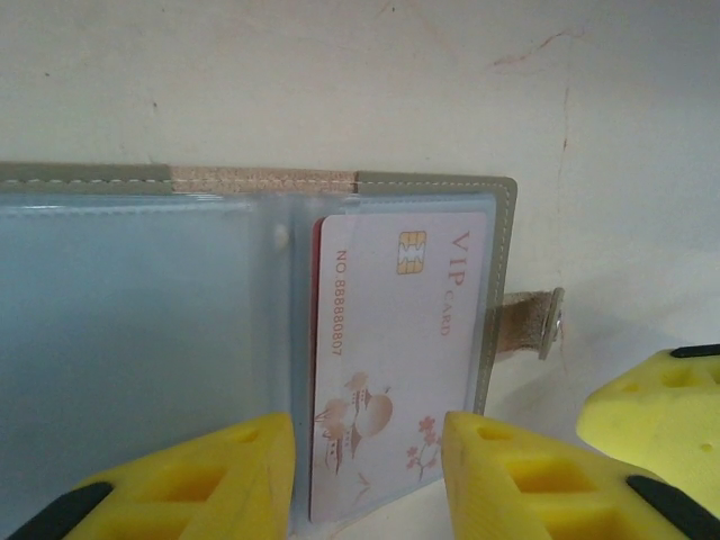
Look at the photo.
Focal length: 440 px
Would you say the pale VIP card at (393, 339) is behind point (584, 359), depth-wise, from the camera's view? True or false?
false
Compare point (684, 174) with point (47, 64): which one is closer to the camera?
point (47, 64)
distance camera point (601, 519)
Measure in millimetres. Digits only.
58
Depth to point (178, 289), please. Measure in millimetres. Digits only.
95
